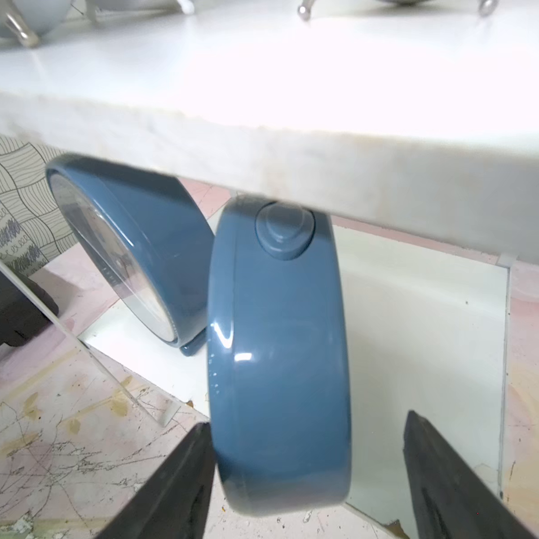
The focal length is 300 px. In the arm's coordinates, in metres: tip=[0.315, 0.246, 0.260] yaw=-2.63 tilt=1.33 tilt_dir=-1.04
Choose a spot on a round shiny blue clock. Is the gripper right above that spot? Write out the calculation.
Round shiny blue clock: at (282, 354)
Going straight down, the gripper lands at: (308, 436)
Offset right in the picture ≈ -0.005 m
Offset up in the picture ≈ 0.005 m
Picture right, in the arm's axes = (cos(yaw), sin(yaw)) = (cos(-2.63), sin(-2.63)) = (-0.872, -0.490)
Picture up, in the arm's axes = (-sin(yaw), cos(yaw)) = (0.490, -0.872)
Move = offset right × picture right + offset up × picture up = -0.005 × (-0.872, -0.490) + 0.005 × (0.490, -0.872) = (0.007, -0.002) m
New position = tip + move = (0.315, 0.246) + (0.007, -0.002) = (0.322, 0.244) m
Distance to move = √(0.007² + (-0.002)²) = 0.007 m
Lined up (within 0.02 m)? 0.007 < 0.02, so yes
